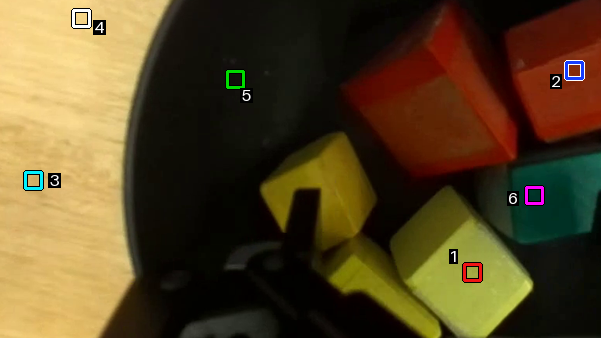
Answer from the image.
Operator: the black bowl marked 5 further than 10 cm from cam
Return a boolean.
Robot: true
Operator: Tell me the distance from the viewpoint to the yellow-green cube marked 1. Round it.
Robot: about 16 cm
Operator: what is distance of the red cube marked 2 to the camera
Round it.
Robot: about 14 cm
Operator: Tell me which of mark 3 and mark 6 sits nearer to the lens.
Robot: mark 6
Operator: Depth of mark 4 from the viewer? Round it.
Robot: about 18 cm
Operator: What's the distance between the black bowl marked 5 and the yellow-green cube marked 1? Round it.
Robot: about 9 cm
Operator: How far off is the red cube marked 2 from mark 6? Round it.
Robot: about 4 cm
